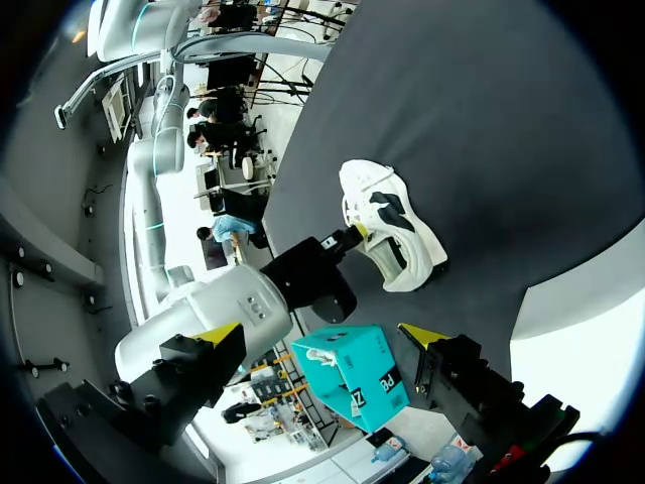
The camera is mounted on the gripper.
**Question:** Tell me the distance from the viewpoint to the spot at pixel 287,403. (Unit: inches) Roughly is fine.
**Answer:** The spot at pixel 287,403 has a depth from the camera of 95 inches.

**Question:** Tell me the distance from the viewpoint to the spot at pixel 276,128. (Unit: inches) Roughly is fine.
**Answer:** The spot at pixel 276,128 has a depth from the camera of 99 inches.

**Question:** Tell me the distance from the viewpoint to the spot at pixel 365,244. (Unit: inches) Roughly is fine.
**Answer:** The spot at pixel 365,244 has a depth from the camera of 14 inches.

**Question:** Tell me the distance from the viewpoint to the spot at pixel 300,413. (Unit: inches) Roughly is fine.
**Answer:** The spot at pixel 300,413 has a depth from the camera of 94 inches.

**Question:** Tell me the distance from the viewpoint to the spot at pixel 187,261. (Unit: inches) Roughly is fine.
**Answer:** The spot at pixel 187,261 has a depth from the camera of 117 inches.

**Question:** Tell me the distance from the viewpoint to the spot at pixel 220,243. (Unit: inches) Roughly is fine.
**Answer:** The spot at pixel 220,243 has a depth from the camera of 125 inches.

